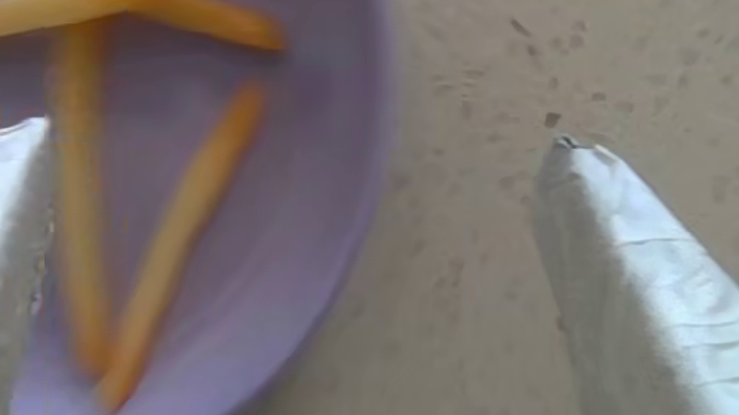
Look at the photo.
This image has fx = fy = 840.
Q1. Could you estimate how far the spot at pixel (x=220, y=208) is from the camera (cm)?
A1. 20.3

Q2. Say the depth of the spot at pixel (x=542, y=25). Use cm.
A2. 19.1

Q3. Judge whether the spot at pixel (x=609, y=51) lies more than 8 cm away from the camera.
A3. yes

